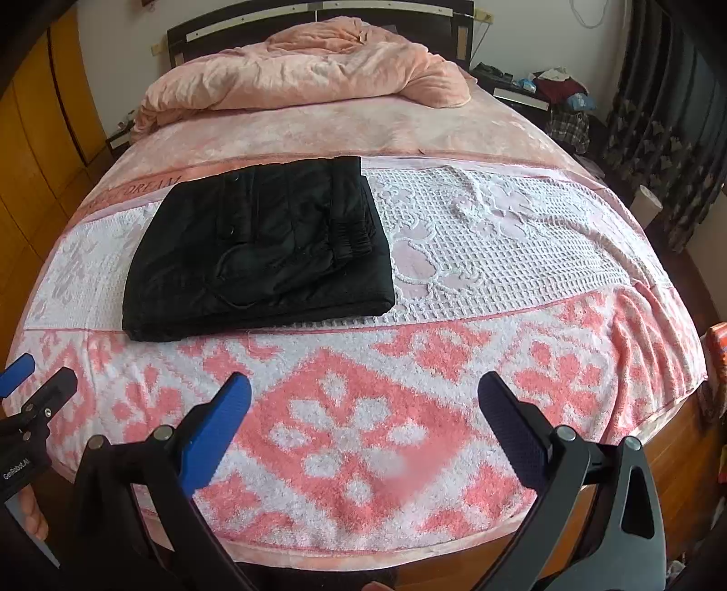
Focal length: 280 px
Quick one: depth of the surface at (315, 244)?
27.6 centimeters
Could you tell me how far apart the surface at (315, 244) and the surface at (206, 444) really are?
22.9 centimeters
distance the surface at (517, 448) and the surface at (281, 431)
22.4 centimeters
